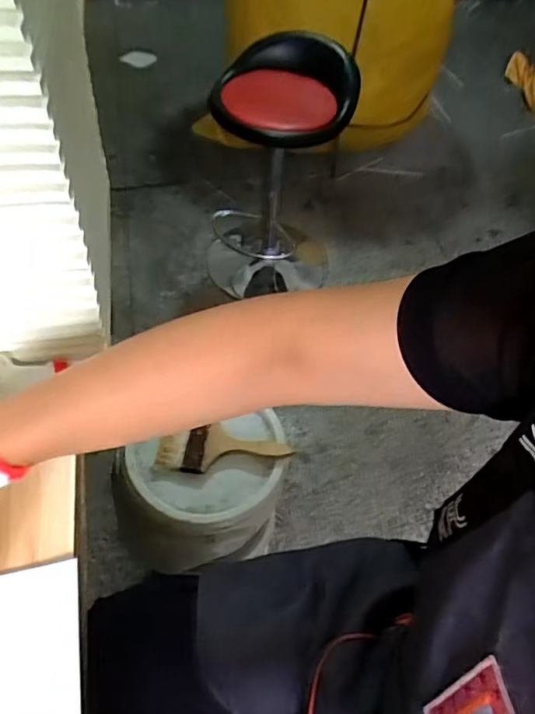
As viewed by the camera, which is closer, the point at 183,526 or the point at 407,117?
the point at 183,526

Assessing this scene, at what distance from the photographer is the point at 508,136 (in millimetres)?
2360

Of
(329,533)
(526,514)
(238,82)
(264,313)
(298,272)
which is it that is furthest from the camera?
(298,272)

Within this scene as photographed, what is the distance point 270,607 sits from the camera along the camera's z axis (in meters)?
0.476

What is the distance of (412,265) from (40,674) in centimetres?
176.3

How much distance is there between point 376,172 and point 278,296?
6.590 feet

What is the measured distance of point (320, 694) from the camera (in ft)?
1.419

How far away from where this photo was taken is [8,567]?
1.290 feet

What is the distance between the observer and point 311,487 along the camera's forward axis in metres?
1.333

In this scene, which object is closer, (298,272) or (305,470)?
(305,470)

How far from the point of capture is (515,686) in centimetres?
25.0

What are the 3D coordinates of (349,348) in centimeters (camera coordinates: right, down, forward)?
(4.8, -0.5, 32.2)

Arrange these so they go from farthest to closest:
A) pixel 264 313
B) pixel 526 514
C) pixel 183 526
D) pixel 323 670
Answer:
pixel 183 526, pixel 323 670, pixel 264 313, pixel 526 514

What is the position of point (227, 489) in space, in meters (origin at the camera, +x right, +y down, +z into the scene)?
(-0.060, 0.197, 0.811)

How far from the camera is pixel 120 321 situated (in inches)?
57.44

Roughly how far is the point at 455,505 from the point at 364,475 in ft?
3.474

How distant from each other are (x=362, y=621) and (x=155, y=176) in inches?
79.71

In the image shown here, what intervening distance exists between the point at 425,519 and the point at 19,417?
1151 mm

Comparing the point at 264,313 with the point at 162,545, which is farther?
the point at 162,545

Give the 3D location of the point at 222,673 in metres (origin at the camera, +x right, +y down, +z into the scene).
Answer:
(-0.038, 0.266, 0.458)

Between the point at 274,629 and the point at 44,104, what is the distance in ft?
1.417

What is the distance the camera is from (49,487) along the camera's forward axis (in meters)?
0.417

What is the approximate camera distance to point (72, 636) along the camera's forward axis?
14.33 inches
